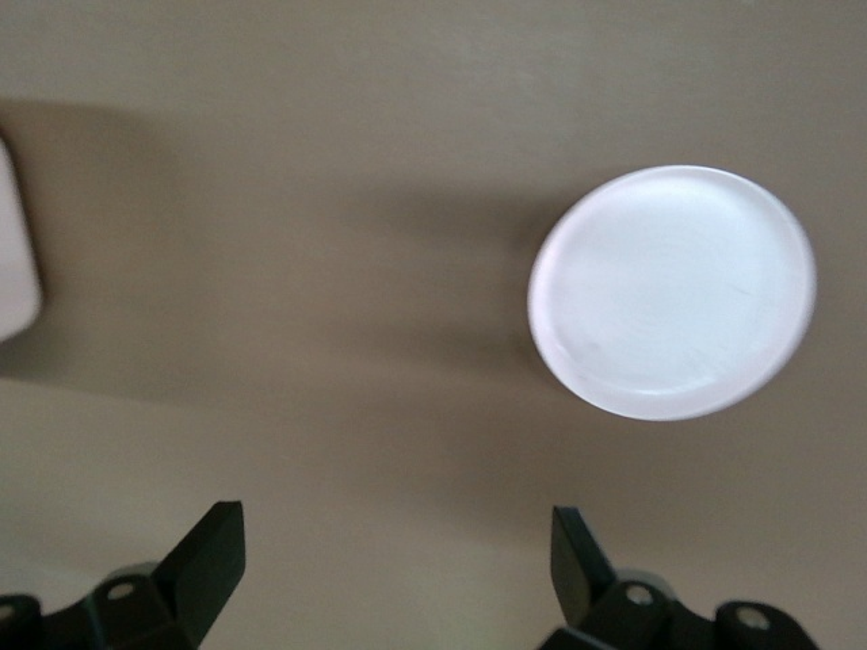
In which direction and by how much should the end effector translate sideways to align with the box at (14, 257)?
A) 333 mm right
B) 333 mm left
B
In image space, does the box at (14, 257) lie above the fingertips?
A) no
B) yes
B
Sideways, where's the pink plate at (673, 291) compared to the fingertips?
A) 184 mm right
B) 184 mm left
A
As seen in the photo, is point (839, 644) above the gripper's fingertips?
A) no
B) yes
A
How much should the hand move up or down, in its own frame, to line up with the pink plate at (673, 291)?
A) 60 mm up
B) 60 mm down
A
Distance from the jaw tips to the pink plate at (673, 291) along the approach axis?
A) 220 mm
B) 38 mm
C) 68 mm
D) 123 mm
A
